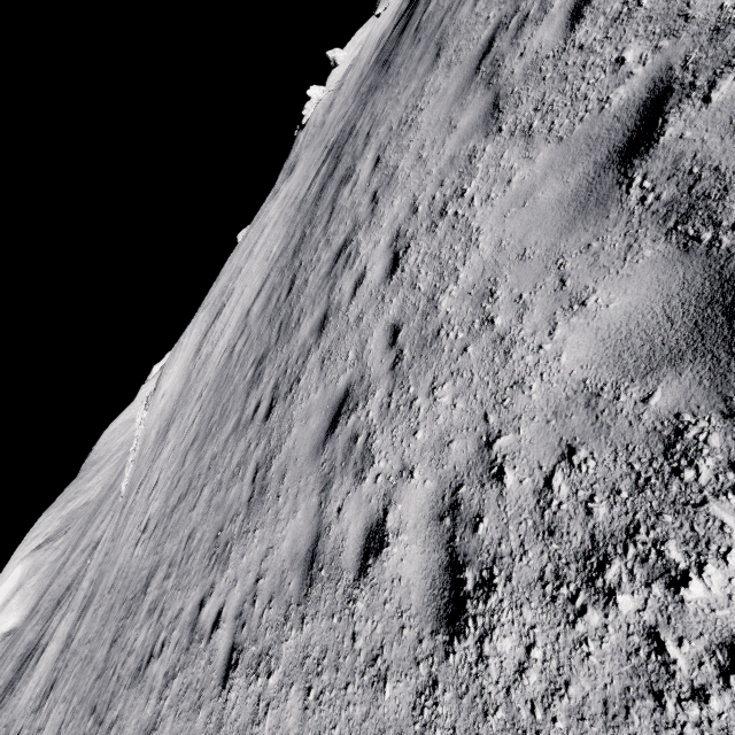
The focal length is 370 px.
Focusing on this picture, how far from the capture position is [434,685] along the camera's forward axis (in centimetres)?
238

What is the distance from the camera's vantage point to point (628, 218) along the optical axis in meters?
2.48

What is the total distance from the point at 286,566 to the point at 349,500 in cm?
145

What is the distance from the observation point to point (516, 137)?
3961 millimetres

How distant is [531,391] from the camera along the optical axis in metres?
2.62

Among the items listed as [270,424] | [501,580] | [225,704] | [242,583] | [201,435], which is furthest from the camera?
[201,435]

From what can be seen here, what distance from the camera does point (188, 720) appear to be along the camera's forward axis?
522 centimetres

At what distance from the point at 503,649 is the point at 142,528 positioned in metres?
18.9

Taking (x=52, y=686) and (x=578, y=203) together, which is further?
(x=52, y=686)

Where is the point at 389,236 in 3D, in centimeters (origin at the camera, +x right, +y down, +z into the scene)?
(36, -210, 586)

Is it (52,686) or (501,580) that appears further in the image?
(52,686)

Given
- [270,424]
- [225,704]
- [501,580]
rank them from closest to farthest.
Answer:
1. [501,580]
2. [225,704]
3. [270,424]

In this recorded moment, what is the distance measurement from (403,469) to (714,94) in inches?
135

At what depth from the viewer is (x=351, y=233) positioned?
25.0 feet

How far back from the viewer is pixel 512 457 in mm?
2535

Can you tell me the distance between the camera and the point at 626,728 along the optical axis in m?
1.58

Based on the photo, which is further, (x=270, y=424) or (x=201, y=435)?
(x=201, y=435)

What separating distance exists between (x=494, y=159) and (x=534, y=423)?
322 centimetres

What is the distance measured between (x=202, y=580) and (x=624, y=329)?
806 cm

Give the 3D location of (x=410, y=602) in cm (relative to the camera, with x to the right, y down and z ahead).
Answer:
(33, 178, 279)

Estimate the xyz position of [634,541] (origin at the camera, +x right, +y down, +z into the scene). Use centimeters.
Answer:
(131, 86, 181)

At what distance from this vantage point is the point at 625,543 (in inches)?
72.2

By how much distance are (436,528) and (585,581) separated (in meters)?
1.11
